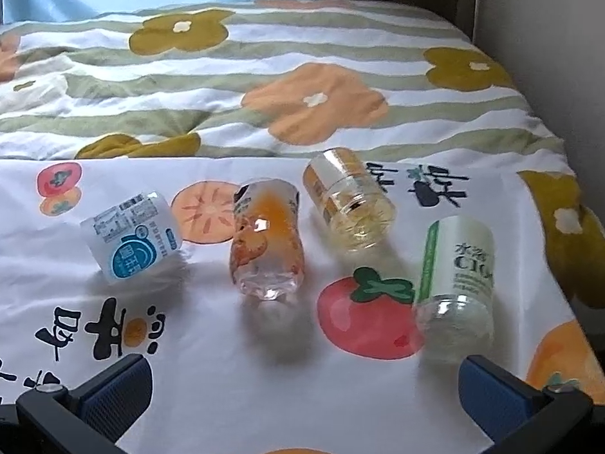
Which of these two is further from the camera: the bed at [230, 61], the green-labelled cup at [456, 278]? Looks like the bed.
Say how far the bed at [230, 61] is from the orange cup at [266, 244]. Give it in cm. Somewhere around 80.4 centimetres.
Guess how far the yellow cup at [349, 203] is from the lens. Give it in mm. It's 398 millimetres away.
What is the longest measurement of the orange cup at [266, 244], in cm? I'd put the orange cup at [266, 244] at 10.0 centimetres.
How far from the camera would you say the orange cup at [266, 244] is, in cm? Roughly 36.1 centimetres.
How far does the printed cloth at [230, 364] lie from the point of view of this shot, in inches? I'd say 14.1 inches.
